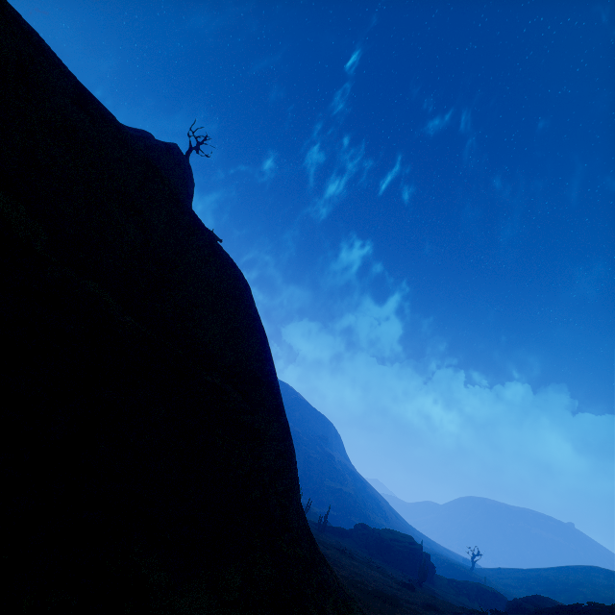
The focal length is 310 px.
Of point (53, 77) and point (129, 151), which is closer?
point (53, 77)

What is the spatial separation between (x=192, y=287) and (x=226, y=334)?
2.55 m

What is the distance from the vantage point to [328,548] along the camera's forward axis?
31484 mm

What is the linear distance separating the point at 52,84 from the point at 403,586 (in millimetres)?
43250

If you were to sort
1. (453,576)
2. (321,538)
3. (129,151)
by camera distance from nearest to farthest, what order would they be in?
(129,151) < (321,538) < (453,576)

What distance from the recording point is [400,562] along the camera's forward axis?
4978 centimetres

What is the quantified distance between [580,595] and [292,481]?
101735 millimetres

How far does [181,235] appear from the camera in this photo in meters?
14.2

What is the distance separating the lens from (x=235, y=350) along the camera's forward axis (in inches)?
537

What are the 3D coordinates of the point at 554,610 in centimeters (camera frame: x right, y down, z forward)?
(1739, 2131, 2161)

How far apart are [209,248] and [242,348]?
5.51m

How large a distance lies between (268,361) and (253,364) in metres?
1.11

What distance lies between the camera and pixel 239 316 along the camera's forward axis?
14.8 metres

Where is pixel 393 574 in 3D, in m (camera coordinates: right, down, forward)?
(10.57, 32.76, 37.78)

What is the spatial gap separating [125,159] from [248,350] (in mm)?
8933

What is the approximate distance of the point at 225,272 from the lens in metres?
15.4

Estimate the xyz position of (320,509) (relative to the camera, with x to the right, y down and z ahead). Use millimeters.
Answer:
(3362, 52419, 79688)

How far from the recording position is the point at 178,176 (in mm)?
21547

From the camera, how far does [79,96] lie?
32.3 ft

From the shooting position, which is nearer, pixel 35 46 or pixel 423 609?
pixel 35 46

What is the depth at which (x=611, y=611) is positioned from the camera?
1958 cm

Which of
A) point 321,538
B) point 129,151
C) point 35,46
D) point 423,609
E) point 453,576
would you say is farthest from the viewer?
point 453,576

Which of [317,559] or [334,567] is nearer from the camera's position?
[317,559]
